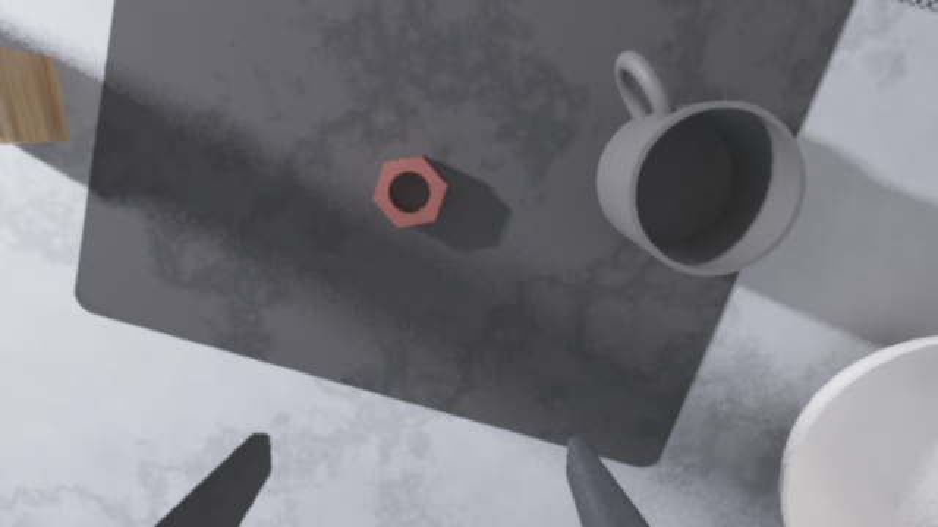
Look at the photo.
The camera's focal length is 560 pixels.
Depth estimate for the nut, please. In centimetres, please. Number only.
33.2
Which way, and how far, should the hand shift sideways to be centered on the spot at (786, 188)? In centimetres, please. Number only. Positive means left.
-17.2
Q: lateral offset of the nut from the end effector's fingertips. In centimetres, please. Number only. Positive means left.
3.0
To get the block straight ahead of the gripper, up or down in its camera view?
up
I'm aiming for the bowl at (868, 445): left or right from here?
right
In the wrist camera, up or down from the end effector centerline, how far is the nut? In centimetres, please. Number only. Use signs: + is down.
-4.1
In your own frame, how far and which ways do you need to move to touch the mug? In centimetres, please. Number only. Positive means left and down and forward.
-15.4, -5.7, 20.8
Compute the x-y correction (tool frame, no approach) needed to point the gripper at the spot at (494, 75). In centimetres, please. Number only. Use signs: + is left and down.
-3.0, -11.6
